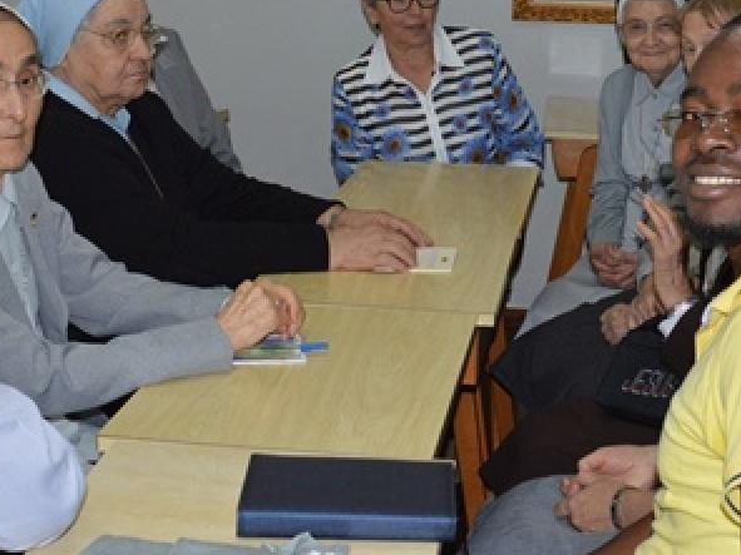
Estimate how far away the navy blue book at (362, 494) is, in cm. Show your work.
Endpoints: (239, 495), (460, 502)
Physical span ~ 26.1 cm
Apparent span = sqrt((460 - 239)**2 + (502 - 495)**2) = 221 px
Focal length ~ 1490 px
Distance from the camera = focal length * physical span / apparent span = 1490 * 26.1 / 221 = 176.0 cm
